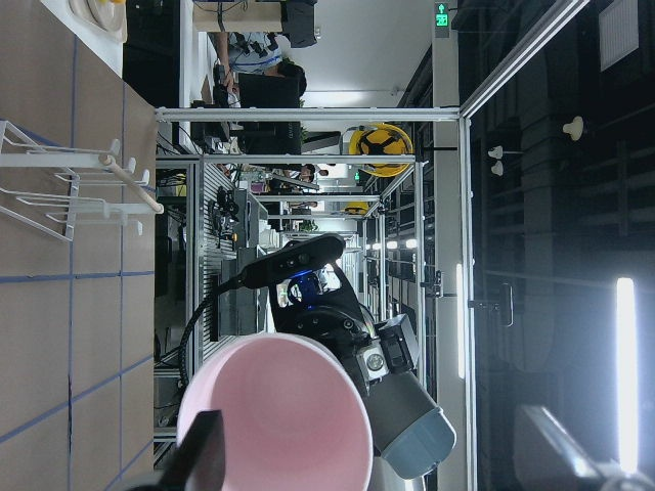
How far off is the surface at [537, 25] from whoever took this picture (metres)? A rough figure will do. 0.97 m
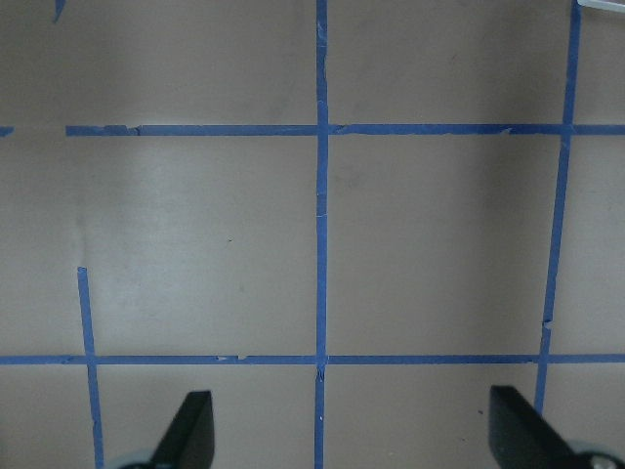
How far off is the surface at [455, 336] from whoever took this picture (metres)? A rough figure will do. 0.48 m
